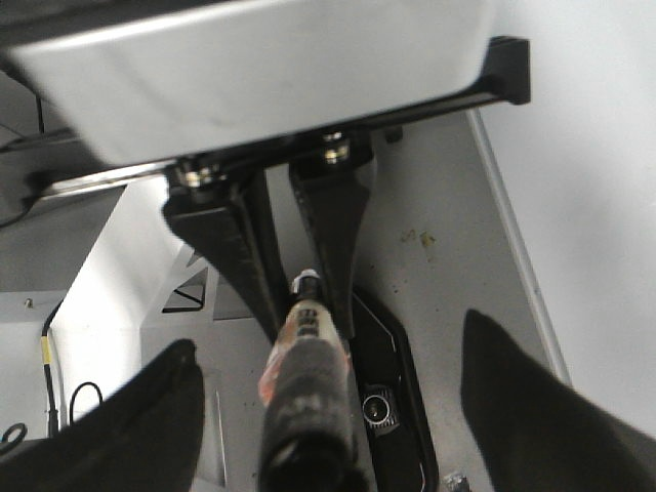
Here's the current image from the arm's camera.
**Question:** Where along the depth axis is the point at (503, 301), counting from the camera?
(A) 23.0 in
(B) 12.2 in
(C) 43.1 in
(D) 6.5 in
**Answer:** C

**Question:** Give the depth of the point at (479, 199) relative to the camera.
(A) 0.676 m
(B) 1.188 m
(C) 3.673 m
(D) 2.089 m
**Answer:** B

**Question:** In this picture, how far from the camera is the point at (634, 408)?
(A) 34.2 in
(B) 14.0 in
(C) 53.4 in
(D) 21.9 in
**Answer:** B

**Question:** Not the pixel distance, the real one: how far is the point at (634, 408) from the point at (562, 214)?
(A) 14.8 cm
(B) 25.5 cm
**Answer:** A

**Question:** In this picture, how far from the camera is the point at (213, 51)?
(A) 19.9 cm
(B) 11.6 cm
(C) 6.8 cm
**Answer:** C

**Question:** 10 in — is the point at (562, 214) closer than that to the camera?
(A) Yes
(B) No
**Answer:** B

